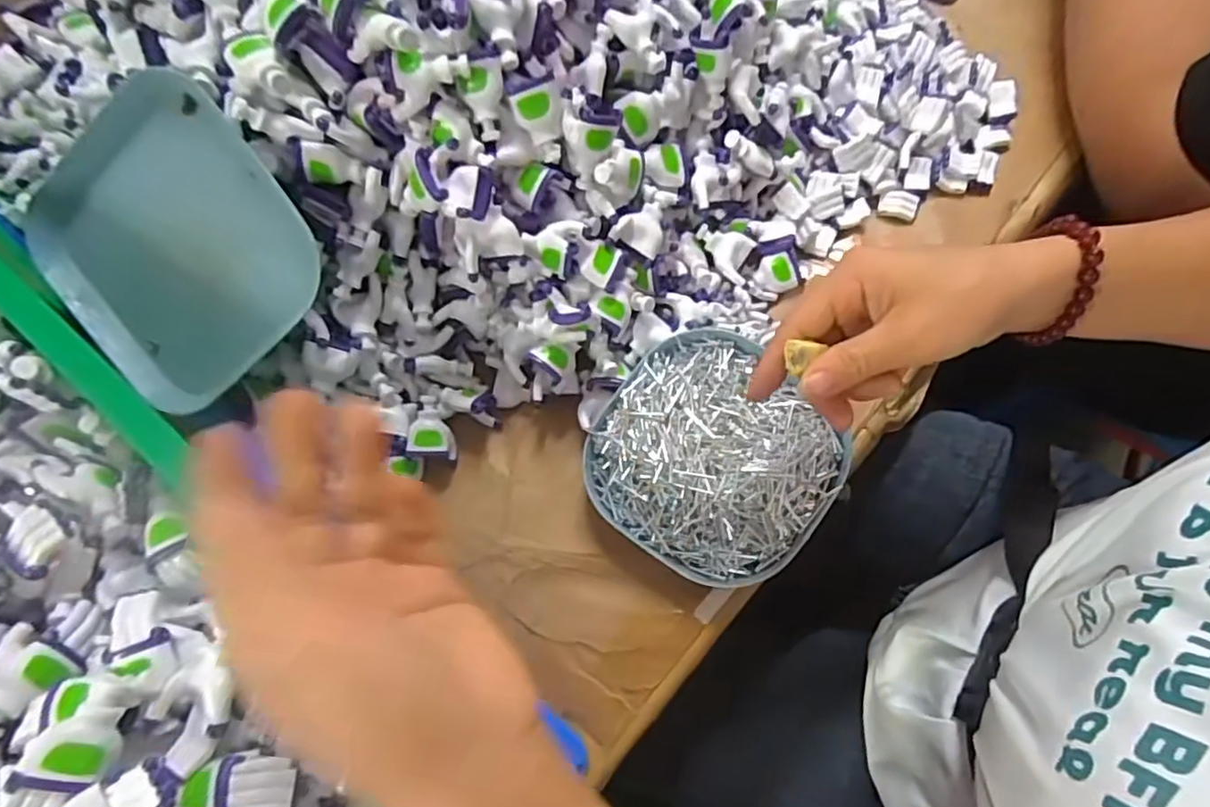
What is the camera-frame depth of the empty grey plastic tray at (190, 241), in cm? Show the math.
Edges: (81, 134), (269, 352)
Physical size across the line of sight ~ 15.5 cm
Apparent size = sqrt((269 - 81)**2 + (352 - 134)**2) = 288 px
Focal length ~ 630 px
Distance = focal length * physical size / apparent size = 630 * 15.5 / 288 = 33.9 cm
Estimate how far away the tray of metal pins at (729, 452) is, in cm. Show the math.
Edges: (618, 387), (811, 537)
Physical size across the line of sight ~ 15.0 cm
Apparent size = sqrt((811 - 618)**2 + (537 - 387)**2) = 244 px
Distance = focal length * physical size / apparent size = 630 * 15.0 / 244 = 38.7 cm
